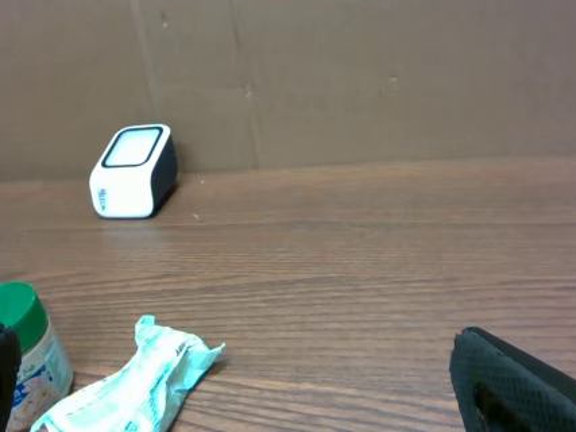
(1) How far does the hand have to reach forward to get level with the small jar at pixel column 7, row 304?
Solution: 16.6 centimeters.
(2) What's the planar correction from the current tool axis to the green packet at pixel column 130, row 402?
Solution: Left by 7.3 centimeters; down by 16.8 centimeters.
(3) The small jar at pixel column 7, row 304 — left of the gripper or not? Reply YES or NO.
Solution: YES.
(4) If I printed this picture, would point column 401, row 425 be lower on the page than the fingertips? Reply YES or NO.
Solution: YES.
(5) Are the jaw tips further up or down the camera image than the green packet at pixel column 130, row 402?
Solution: Up.
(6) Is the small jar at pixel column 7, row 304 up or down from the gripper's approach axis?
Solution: Down.
